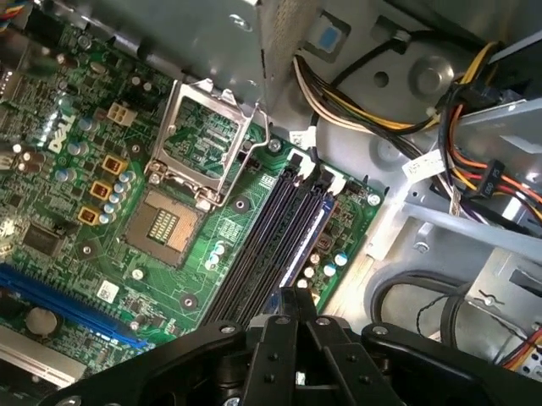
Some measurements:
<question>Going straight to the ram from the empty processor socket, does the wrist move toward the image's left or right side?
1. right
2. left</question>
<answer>1</answer>
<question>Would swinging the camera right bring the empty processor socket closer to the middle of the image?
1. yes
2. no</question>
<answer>2</answer>
